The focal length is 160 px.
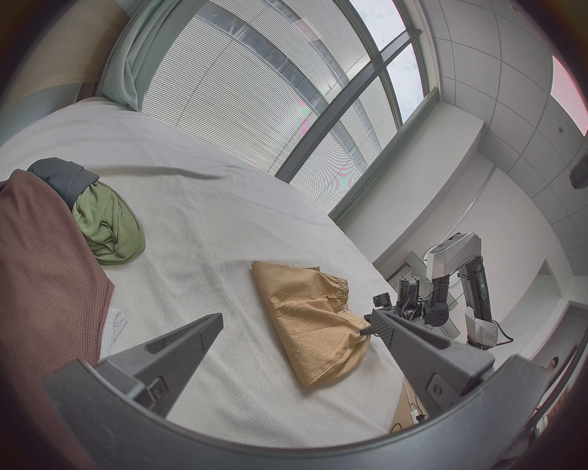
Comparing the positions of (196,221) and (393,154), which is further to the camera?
(393,154)

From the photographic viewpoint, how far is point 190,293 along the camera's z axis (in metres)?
0.194

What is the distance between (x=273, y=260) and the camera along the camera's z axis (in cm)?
38.2

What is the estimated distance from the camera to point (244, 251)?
13.33 inches

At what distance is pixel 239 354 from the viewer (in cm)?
17.5

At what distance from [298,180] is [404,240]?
1.757m

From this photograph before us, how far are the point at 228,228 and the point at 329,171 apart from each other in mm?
1610

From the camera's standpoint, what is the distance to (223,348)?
0.167m

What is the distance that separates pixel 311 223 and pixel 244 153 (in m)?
0.825

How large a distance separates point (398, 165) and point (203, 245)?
2.385 meters

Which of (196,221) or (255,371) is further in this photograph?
(196,221)

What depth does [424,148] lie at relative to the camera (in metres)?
1.571

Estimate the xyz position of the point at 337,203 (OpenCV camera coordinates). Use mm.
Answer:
(604, -441, 2125)

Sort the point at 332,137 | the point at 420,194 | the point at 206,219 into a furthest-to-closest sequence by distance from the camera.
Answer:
the point at 420,194
the point at 332,137
the point at 206,219

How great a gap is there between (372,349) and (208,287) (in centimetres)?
42.4

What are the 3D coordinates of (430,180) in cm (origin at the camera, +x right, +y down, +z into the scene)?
(172.1, -69.8, 154.1)

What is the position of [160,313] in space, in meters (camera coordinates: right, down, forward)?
(-0.164, 0.096, 0.146)

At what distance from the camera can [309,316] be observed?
25.8 centimetres

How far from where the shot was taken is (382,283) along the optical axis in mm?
925

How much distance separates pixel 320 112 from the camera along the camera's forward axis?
1.213 m

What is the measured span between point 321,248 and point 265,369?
0.533m

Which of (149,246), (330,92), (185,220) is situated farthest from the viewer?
(330,92)
